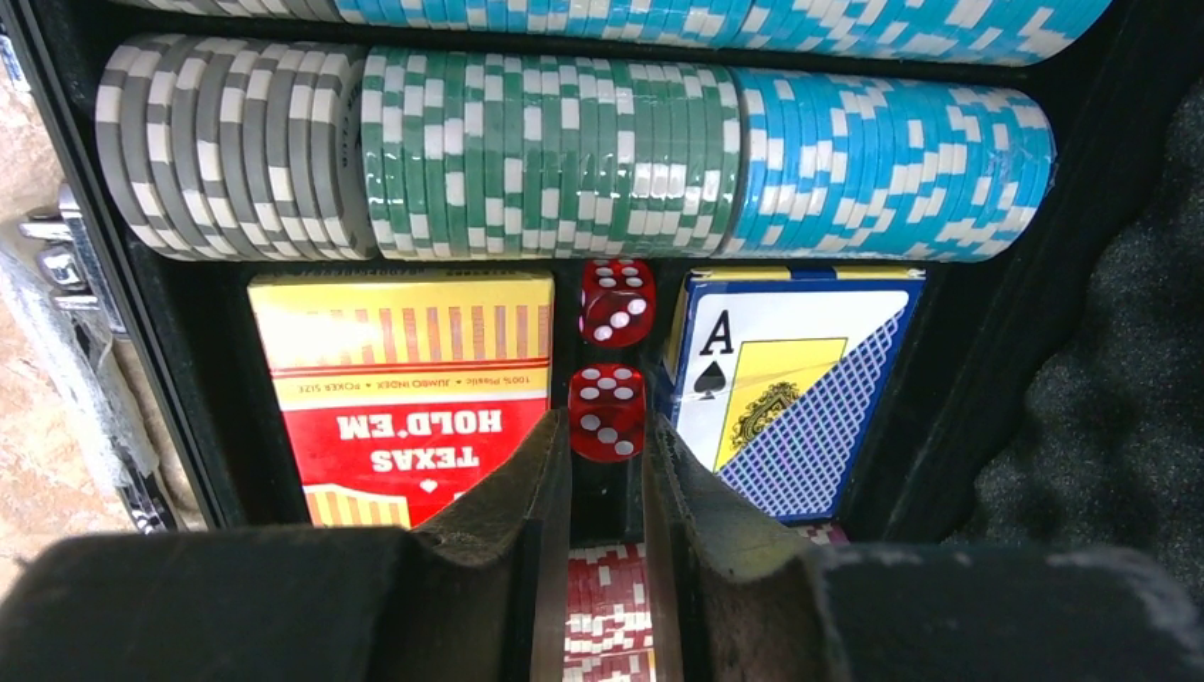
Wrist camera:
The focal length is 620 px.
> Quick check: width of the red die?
To fit around the red die, the fingers should spread 17 mm.
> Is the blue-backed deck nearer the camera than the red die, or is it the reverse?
Weighing the blue-backed deck against the red die for camera distance, the nearer is the red die.
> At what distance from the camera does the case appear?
The camera is separated from the case by 127 mm.
